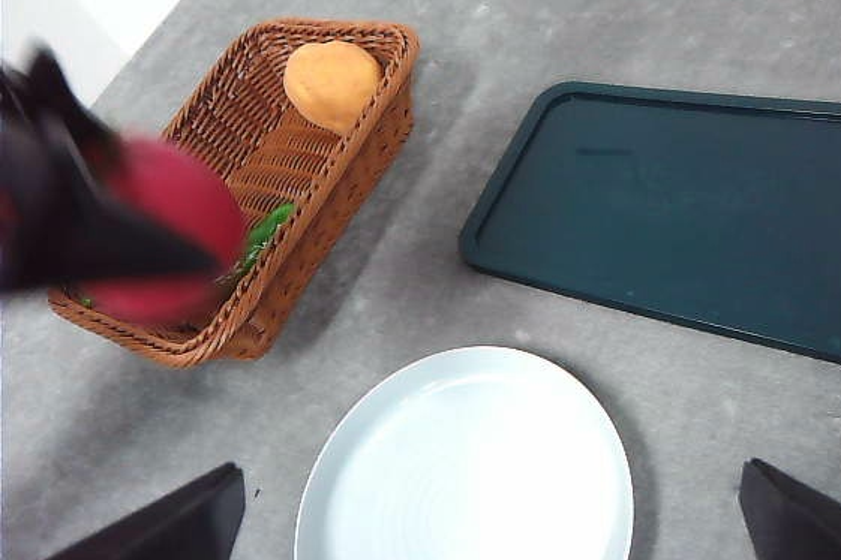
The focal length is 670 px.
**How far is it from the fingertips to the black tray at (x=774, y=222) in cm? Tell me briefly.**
31.2 cm from the fingertips.

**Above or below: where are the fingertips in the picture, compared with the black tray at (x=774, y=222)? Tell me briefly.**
In the picture, the fingertips are below the black tray at (x=774, y=222).

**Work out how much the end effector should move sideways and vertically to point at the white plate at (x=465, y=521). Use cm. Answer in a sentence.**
Move the gripper 1.4 cm to the left and 15.4 cm down.

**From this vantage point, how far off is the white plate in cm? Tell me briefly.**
35.5 cm, roughly.

